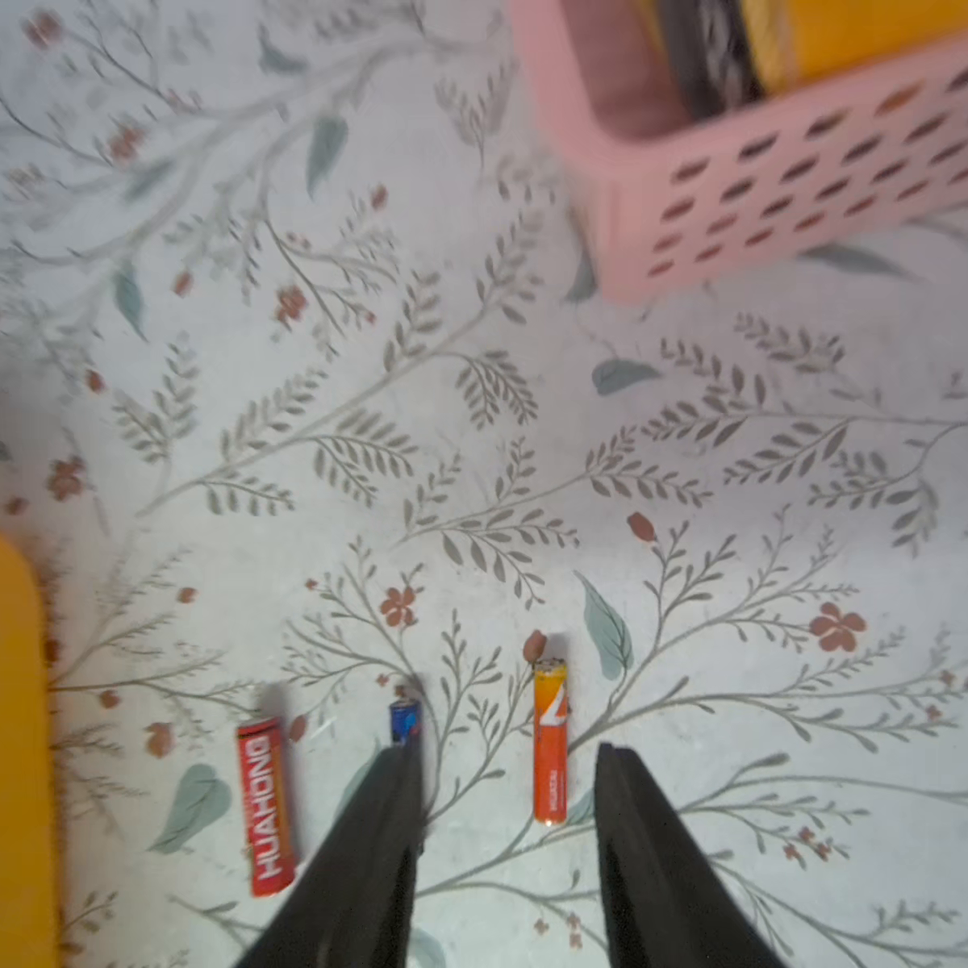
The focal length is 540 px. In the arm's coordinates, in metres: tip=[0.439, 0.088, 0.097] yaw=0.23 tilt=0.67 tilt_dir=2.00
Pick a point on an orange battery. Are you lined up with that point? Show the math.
Orange battery: pixel (550, 744)
Spot straight below the gripper: (545, 699)
Gap right in the picture ≈ 0.001 m
Gap up in the picture ≈ -0.013 m
Picture right, in the arm's axes = (cos(yaw), sin(yaw)) = (cos(0.23), sin(0.23)) = (0.974, 0.228)
Picture up, in the arm's axes = (-sin(yaw), cos(yaw)) = (-0.228, 0.974)
Move = gap right * picture right + gap up * picture up = 0.001 * (0.974, 0.228) + (-0.013) * (-0.228, 0.974) = (0.004, -0.012) m
New position = tip + move = (0.439, 0.088) + (0.004, -0.012) = (0.443, 0.076) m
Length of the move = sqrt(0.004^2 + (-0.012)^2) = 0.013 m
Lined up (within 0.02 m)? 0.013 < 0.02, so yes
